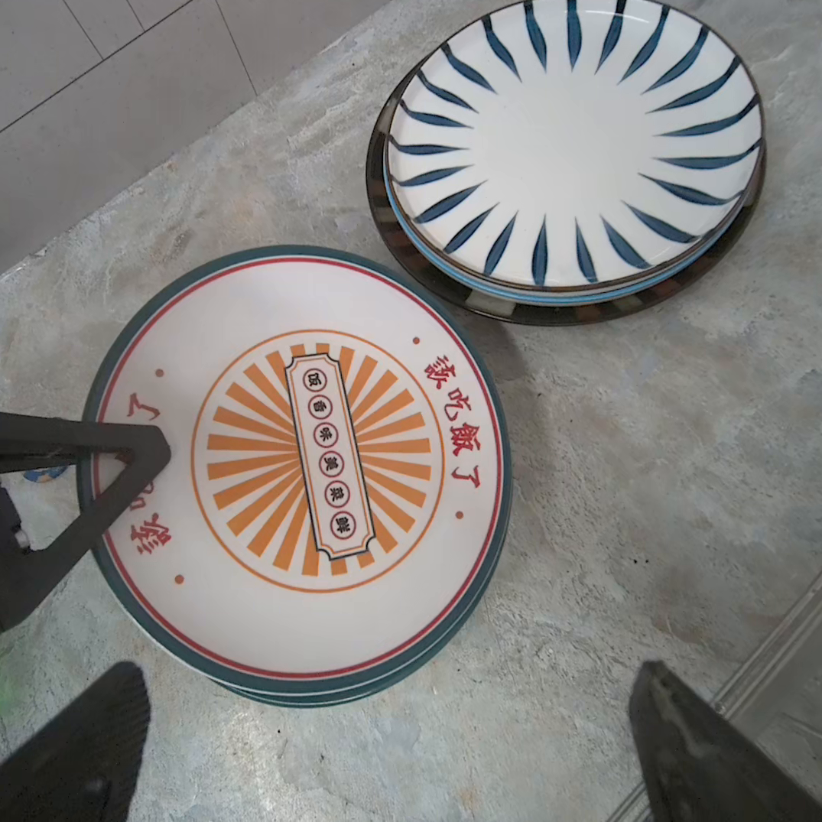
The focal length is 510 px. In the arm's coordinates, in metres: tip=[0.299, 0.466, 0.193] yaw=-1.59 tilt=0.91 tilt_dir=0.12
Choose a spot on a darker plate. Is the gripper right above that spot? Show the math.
Darker plate: pixel (541, 313)
Going straight down, the gripper lands at: (443, 663)
Offset right in the picture ≈ 0.061 m
Offset up in the picture ≈ 0.158 m
Picture right, in the arm's axes = (cos(yaw), sin(yaw)) = (cos(-1.59), sin(-1.59)) = (-0.019, -1.000)
Picture up, in the arm's axes = (-sin(yaw), cos(yaw)) = (1.000, -0.019)
Move = offset right × picture right + offset up × picture up = 0.061 × (-0.019, -1.000) + 0.158 × (1.000, -0.019) = (0.157, -0.064) m
Target = tip + move = (0.299, 0.466) + (0.157, -0.064) = (0.456, 0.402) m
Distance to move = √(0.157² + (-0.064)²) = 0.170 m
Lined up (within 0.02 m)? 0.170 ≥ 0.02, so no
